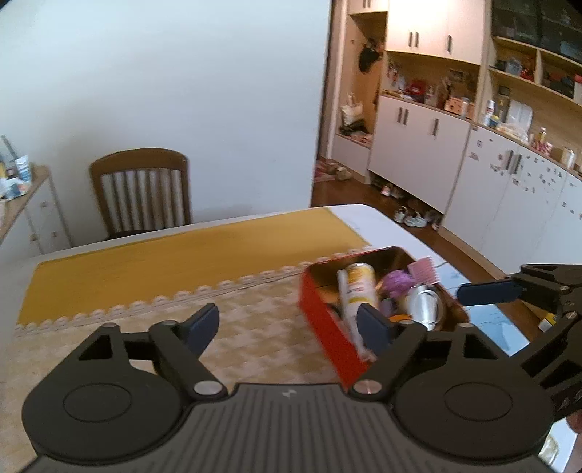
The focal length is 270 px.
Q: Range to the spot at <168, 350>? Use centimetres.
A: Close to 7.6 cm.
Q: What's the distance from my viewpoint to the spot at <376, 64>? Use centimetres.
A: Looks like 242.8 cm.
Q: Is the spot at <447, 233> further back in the scene than the spot at <231, 355>? Reply YES or NO.
A: YES
Q: Depth-wise, which is further back, the spot at <252, 313> or the spot at <227, 80>?
A: The spot at <227, 80> sits farther back.
Q: The spot at <168, 350> to the spot at <252, 313>, how far? Use centimetres.
A: Close to 30.4 cm.
